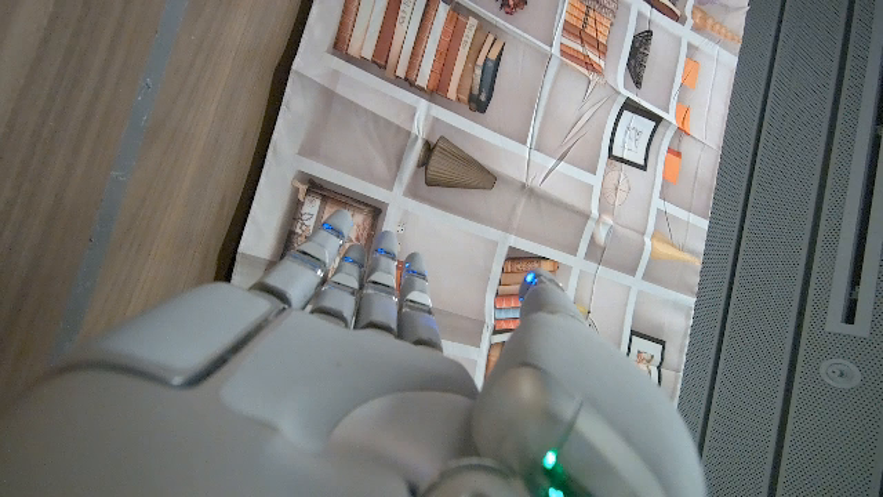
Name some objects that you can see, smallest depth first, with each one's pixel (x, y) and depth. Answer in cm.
- printed bookshelf poster: [497, 147]; 51.3 cm
- gray perforated metal panel: [765, 309]; 99.6 cm
- gray perforated metal panel: [753, 68]; 122.3 cm

